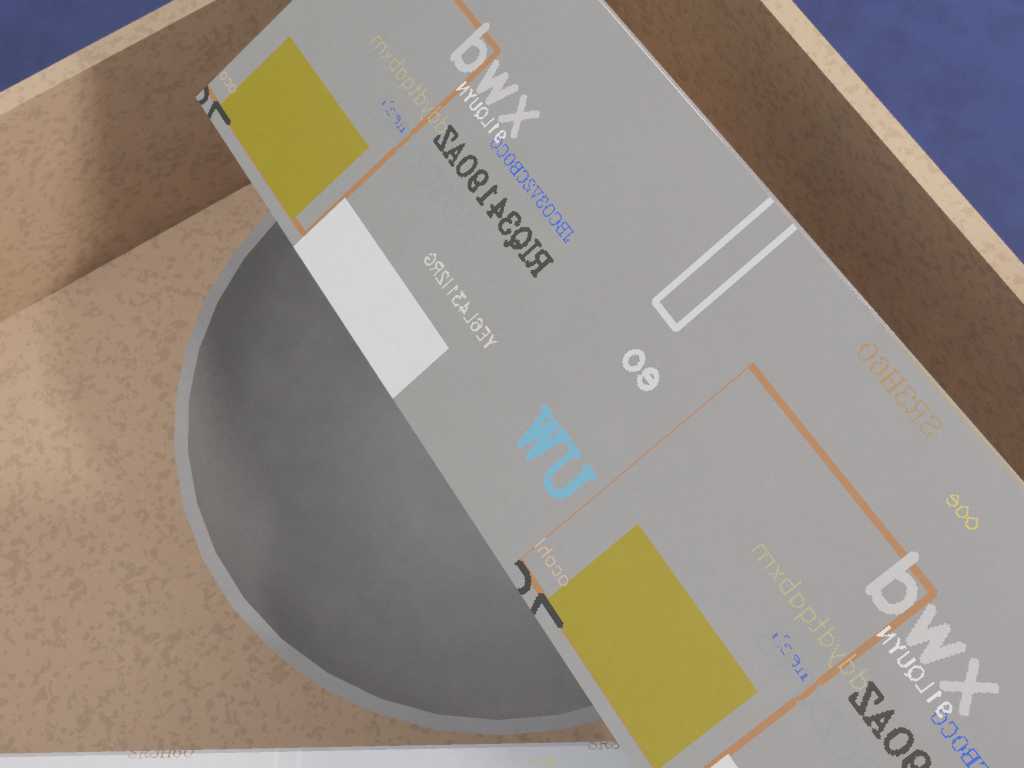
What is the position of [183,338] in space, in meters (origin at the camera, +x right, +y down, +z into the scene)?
(-0.085, -0.012, 0.389)

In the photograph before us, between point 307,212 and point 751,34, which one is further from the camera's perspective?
point 751,34

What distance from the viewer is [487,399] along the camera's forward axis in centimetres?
24.2

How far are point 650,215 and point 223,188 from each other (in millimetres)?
195

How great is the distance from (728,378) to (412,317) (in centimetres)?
5.7

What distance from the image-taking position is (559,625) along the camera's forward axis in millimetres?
228

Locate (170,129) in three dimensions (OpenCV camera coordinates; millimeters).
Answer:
(-84, -63, 370)

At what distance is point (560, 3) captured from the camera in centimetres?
25.2

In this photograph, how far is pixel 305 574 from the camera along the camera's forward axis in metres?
0.340

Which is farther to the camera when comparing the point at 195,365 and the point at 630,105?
the point at 195,365

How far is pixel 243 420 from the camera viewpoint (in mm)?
348

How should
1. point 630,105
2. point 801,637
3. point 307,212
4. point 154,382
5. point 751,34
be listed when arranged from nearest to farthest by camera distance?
point 801,637
point 630,105
point 307,212
point 751,34
point 154,382

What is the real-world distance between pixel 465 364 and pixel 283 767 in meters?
0.084

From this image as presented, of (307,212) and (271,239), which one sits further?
(271,239)

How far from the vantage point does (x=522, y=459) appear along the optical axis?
237 millimetres

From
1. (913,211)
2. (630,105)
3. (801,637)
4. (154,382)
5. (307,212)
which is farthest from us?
(154,382)

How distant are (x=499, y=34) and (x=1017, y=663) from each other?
13.2 centimetres

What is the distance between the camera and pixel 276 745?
0.347m

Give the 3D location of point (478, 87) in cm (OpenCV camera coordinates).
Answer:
(-0.6, -5.0, 25.5)

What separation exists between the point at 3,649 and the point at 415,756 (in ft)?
0.453

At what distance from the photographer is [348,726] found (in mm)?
347

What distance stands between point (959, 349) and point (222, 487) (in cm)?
16.7

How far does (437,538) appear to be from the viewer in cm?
35.9
